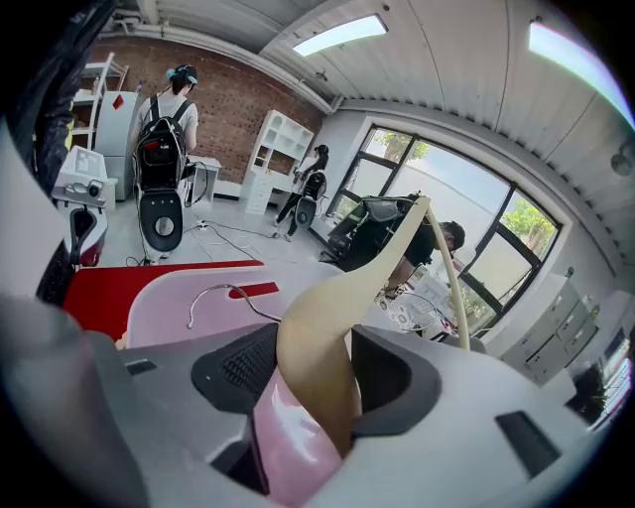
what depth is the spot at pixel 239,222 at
92.2 inches

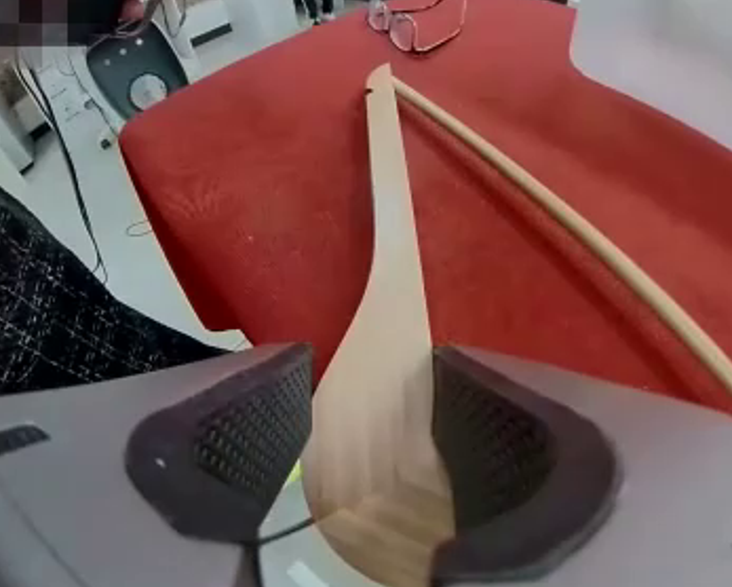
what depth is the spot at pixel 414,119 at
8.1 inches

